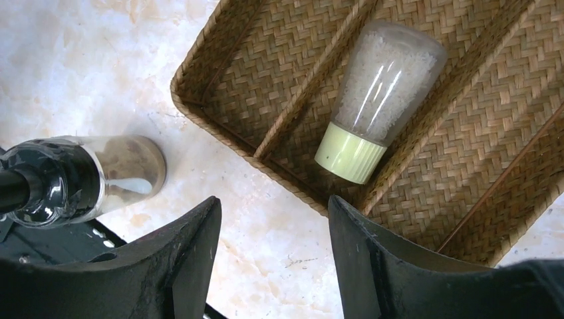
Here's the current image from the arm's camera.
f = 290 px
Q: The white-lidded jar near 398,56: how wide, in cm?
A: 5.4 cm
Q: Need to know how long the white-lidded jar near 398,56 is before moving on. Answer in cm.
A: 11.1 cm
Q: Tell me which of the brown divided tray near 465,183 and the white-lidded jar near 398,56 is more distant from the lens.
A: the brown divided tray
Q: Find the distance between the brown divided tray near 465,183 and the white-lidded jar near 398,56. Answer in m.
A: 0.127 m
